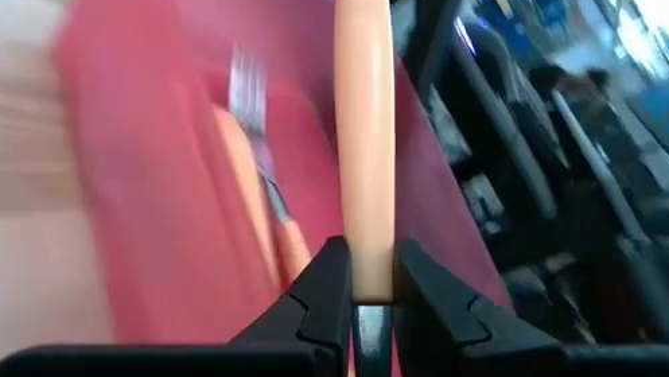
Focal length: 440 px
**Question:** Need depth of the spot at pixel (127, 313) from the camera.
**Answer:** Approx. 5.3 inches

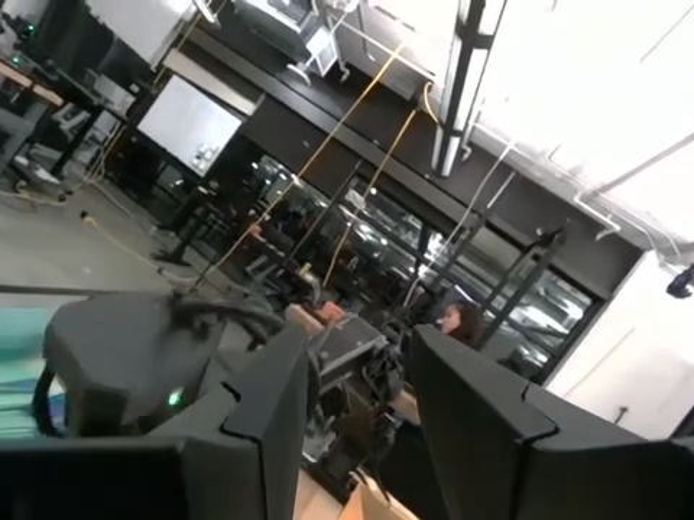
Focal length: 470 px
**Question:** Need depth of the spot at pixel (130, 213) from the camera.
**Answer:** Approx. 179.7 inches

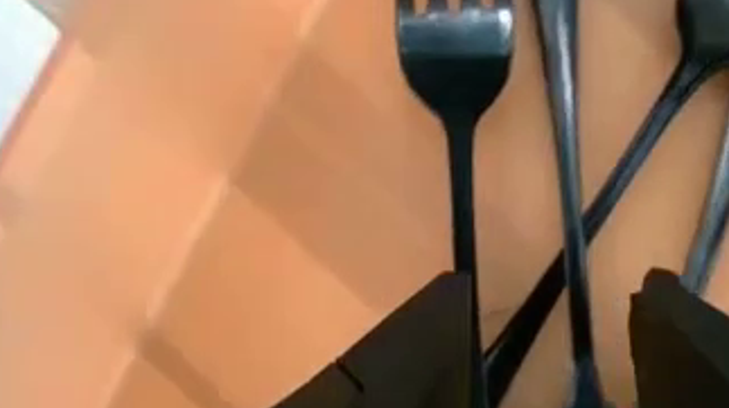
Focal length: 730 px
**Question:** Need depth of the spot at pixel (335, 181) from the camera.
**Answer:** Approx. 7.0 inches

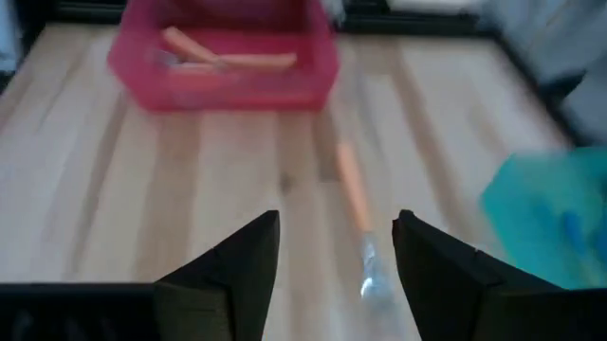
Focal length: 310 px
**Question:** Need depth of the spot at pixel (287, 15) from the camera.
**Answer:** Approx. 18.9 inches

